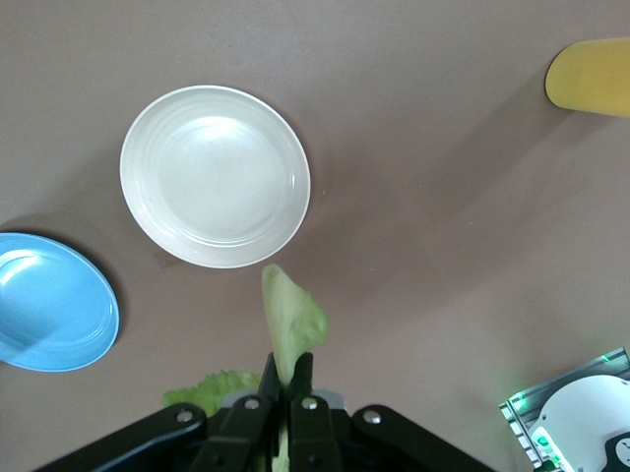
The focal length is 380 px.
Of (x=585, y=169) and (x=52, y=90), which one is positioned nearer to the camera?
(x=52, y=90)

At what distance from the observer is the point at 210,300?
488mm

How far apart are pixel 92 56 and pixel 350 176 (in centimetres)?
28.6

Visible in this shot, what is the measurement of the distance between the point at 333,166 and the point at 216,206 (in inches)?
5.51

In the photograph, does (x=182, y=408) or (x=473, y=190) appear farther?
(x=473, y=190)

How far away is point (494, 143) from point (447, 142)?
0.05 m

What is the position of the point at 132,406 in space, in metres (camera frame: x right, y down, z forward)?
(-0.273, 0.249, 0.556)

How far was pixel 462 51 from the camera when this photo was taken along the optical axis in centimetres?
38.1

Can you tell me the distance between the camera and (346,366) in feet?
1.78

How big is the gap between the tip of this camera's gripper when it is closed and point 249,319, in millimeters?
351

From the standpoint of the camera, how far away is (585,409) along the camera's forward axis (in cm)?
52.7

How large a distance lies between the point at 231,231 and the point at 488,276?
0.33 meters

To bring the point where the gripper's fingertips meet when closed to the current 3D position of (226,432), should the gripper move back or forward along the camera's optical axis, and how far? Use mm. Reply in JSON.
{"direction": "back", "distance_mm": 62}

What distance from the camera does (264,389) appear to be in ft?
0.42

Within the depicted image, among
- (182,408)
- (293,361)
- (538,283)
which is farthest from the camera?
(538,283)

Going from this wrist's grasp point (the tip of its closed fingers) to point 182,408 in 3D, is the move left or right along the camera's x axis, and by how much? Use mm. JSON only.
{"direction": "left", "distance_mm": 29}

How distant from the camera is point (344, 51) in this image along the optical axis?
0.38 m

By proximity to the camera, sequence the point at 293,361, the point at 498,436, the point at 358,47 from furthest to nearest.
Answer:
the point at 498,436 > the point at 358,47 > the point at 293,361

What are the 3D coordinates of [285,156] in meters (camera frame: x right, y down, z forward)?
(-0.033, -0.086, 0.405)

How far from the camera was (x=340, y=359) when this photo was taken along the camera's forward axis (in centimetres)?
53.7

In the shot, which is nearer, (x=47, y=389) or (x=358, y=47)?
(x=358, y=47)

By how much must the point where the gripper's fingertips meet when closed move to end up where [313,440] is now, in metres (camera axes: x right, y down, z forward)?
(0.010, -0.009, -0.069)

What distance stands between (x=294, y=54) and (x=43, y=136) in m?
0.28

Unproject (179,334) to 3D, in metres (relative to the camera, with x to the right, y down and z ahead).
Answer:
(-0.184, 0.130, 0.508)

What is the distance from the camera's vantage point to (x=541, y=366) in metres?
0.56

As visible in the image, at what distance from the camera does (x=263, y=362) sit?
53.4cm

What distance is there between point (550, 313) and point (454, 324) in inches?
5.30
